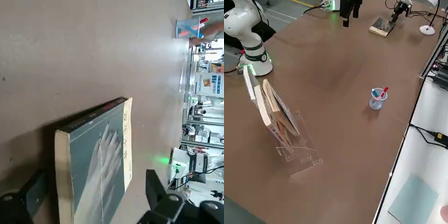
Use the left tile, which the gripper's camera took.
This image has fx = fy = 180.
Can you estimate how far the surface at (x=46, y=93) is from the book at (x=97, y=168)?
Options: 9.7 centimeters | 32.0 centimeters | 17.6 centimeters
9.7 centimeters
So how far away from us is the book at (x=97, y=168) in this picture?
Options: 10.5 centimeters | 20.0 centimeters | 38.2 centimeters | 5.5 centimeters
20.0 centimeters
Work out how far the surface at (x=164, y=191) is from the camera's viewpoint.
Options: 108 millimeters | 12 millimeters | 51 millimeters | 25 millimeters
108 millimeters
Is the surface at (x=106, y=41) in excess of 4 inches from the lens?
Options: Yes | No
Yes
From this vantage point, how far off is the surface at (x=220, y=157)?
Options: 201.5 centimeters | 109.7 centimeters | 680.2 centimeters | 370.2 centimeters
109.7 centimeters
